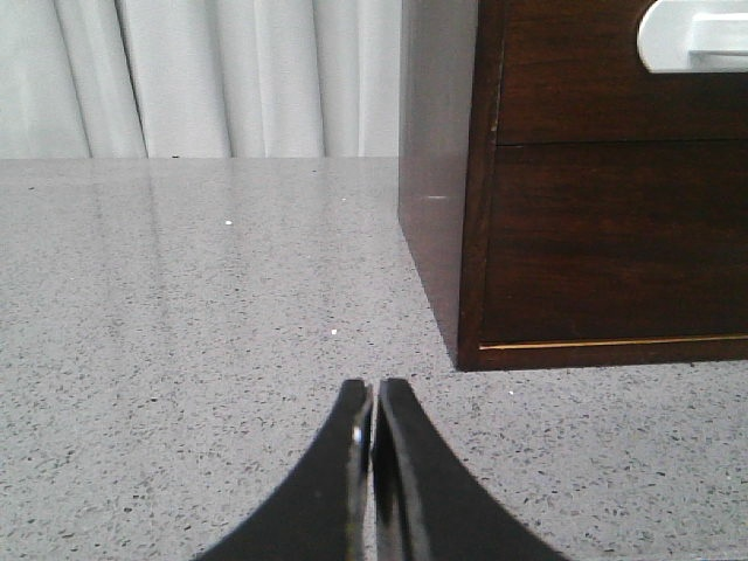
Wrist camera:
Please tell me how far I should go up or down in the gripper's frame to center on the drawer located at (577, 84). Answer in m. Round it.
up: 0.05

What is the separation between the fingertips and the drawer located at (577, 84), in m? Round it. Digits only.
0.19

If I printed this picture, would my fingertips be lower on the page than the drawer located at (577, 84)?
yes

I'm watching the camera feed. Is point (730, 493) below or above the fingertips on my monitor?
below

